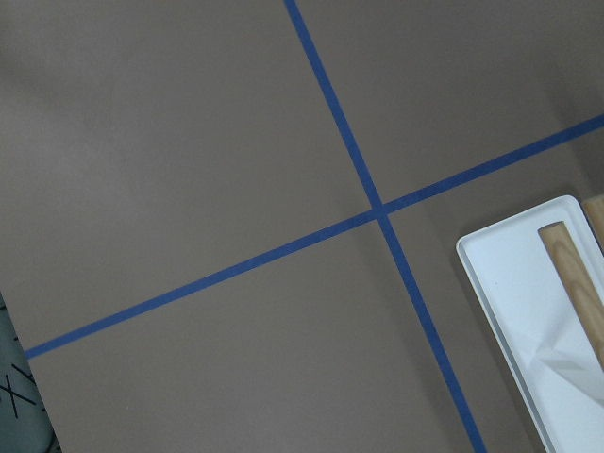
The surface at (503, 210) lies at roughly 38.0 cm from the camera.
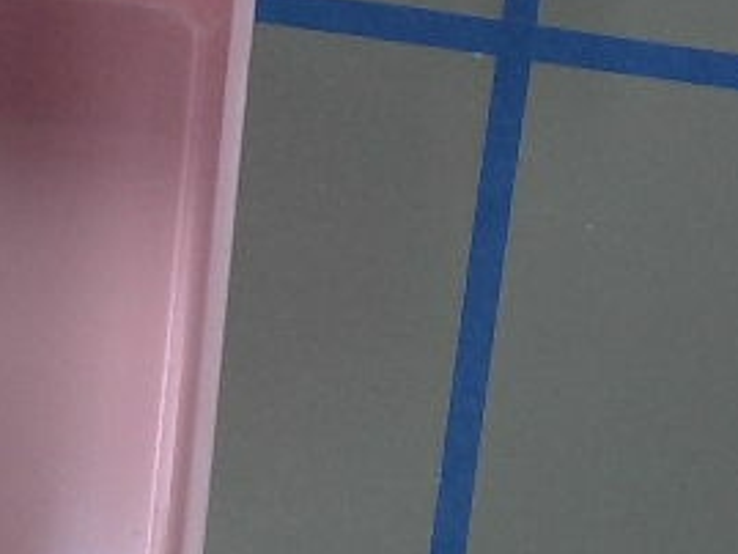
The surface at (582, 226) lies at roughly 36.1 cm from the camera.
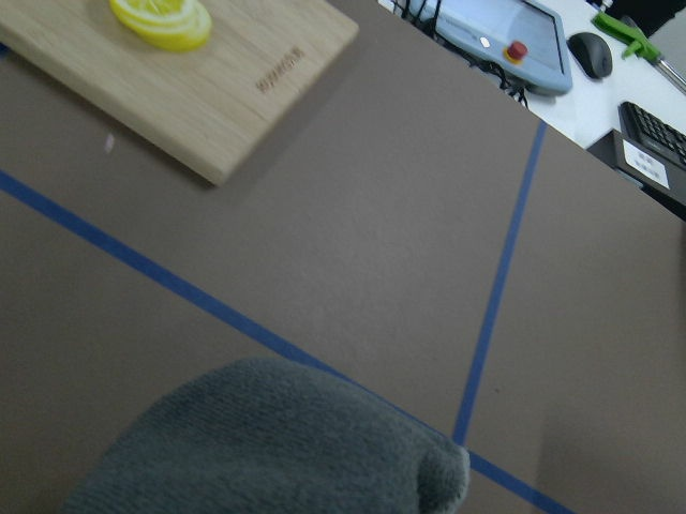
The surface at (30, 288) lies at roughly 26.4 cm from the camera.
